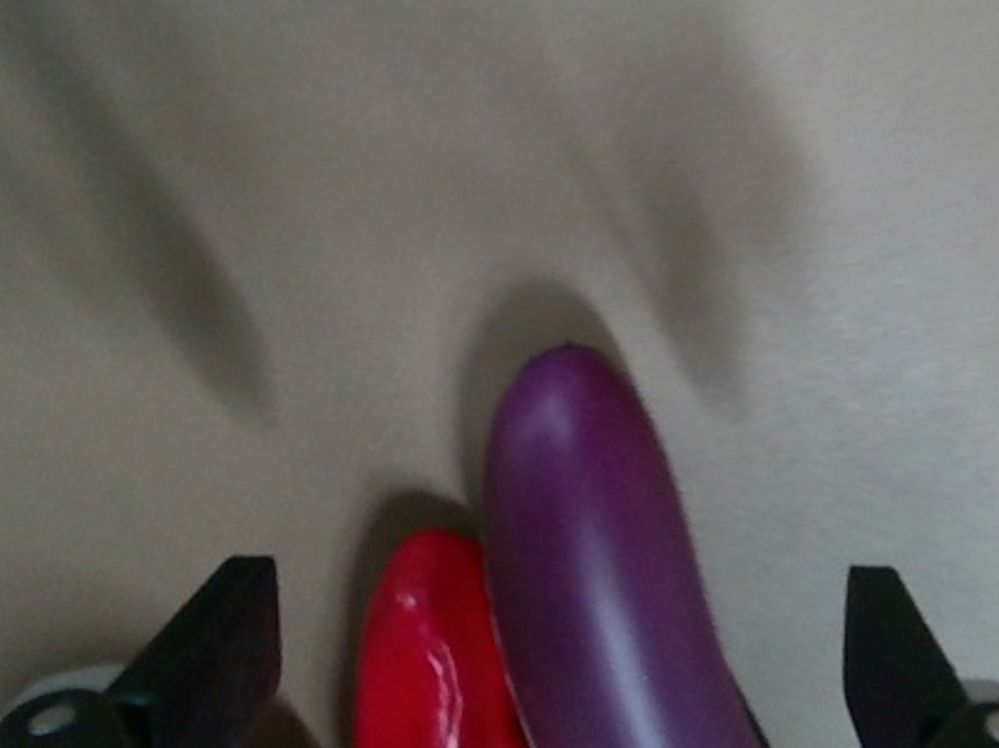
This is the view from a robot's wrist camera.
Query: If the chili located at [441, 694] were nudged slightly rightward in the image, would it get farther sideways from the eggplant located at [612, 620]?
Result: no
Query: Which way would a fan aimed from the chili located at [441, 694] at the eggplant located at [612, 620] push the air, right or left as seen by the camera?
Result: right
